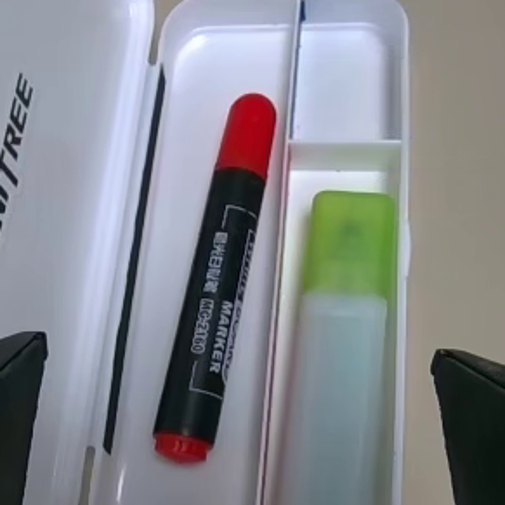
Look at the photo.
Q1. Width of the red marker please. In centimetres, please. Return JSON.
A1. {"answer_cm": 1.7}

